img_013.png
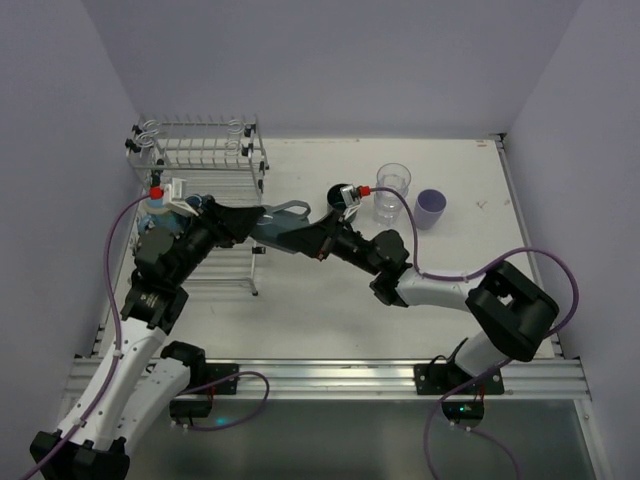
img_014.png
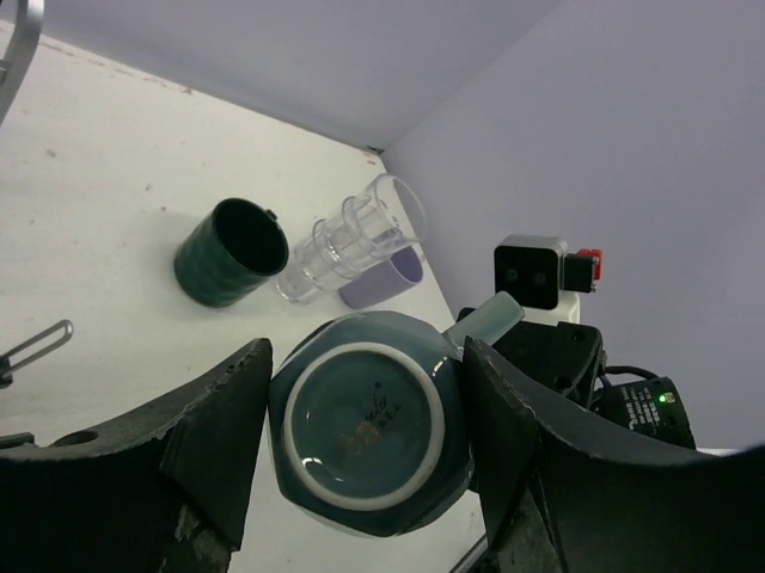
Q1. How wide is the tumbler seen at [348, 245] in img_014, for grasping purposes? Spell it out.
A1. seventy-two millimetres

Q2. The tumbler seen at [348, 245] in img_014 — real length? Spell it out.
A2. two hundred millimetres

